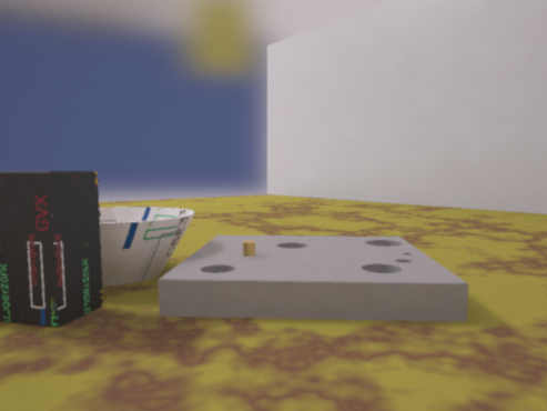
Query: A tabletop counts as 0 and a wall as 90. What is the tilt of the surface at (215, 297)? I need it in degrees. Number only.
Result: 90
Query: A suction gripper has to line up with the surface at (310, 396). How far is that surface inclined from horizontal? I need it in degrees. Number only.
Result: 0
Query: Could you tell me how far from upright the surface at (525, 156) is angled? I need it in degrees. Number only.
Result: 0
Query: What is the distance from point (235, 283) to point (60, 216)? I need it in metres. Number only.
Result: 0.08
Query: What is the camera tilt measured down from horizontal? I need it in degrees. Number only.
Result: 5
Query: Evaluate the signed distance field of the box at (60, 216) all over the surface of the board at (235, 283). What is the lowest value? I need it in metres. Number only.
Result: 0.03
